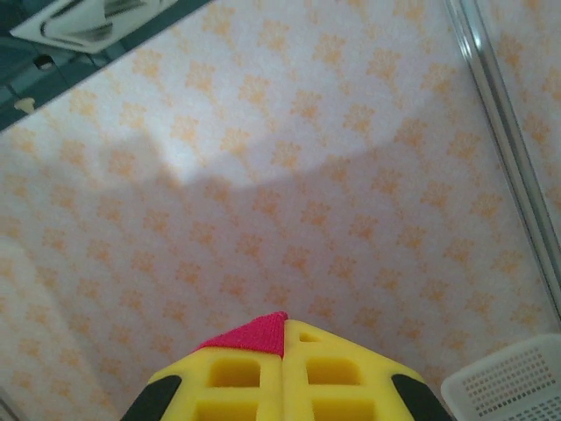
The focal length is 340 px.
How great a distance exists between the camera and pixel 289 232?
25.88 inches

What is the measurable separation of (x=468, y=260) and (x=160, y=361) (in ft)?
2.227

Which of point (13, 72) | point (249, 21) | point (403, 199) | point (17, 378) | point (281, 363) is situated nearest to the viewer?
point (281, 363)

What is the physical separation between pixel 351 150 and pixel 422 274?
283 millimetres

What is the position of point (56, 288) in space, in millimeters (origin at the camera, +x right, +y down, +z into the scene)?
(-484, 173, 722)

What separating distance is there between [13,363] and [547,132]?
114.2cm

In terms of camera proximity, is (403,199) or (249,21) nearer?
(249,21)

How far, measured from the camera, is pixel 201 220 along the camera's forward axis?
0.662 metres

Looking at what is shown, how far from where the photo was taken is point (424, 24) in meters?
0.544

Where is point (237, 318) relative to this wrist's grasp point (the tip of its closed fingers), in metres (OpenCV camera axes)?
(-0.099, 0.197, 0.622)

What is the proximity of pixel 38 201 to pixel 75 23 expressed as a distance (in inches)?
70.15

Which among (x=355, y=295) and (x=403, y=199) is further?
(x=355, y=295)

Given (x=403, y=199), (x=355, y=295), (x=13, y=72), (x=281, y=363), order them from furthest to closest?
(x=13, y=72)
(x=355, y=295)
(x=403, y=199)
(x=281, y=363)

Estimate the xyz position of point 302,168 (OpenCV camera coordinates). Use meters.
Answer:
(0.034, -0.070, 0.623)

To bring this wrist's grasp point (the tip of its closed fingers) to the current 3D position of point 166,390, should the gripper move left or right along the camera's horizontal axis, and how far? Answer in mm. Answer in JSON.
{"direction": "left", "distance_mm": 21}

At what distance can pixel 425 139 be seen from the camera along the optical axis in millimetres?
595

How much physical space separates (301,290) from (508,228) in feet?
1.337

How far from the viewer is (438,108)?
1.901ft

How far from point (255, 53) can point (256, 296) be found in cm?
45.5

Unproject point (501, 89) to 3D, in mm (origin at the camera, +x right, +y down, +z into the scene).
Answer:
(343, -185, 535)

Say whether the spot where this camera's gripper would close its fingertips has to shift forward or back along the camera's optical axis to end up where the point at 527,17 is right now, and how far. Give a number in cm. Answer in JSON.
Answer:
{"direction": "forward", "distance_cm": 34.2}

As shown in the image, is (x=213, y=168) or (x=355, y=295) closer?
(x=213, y=168)

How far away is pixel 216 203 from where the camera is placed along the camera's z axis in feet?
2.133

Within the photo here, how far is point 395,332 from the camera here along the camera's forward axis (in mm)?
700

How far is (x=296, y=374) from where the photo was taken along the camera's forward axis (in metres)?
0.064

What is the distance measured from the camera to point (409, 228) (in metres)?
0.641

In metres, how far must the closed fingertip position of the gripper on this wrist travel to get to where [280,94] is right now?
0.547
